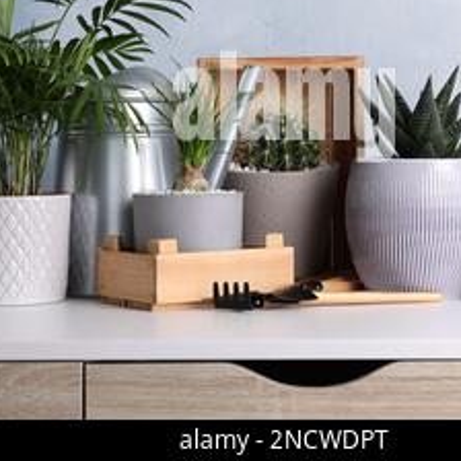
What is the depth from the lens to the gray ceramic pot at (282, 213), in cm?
143.4
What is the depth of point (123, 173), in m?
1.40
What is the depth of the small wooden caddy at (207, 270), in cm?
131.0
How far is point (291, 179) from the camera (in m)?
1.50
